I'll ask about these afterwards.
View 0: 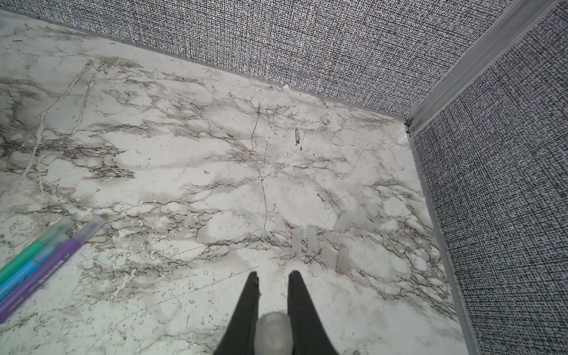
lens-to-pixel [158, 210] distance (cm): 30.7
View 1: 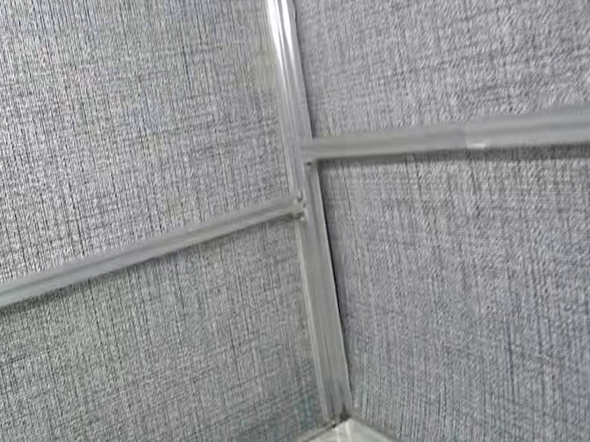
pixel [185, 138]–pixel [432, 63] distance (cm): 36.5
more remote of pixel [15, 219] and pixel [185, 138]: pixel [185, 138]
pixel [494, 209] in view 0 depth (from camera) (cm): 35.5
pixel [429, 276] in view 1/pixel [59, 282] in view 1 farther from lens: pixel [429, 276] in view 1
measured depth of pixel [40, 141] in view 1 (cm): 62.5
